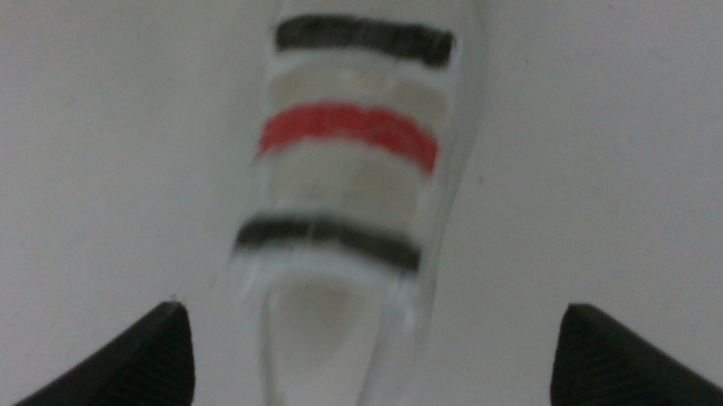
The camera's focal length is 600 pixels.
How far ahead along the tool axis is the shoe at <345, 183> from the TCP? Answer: 1.8 cm
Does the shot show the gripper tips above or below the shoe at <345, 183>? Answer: below
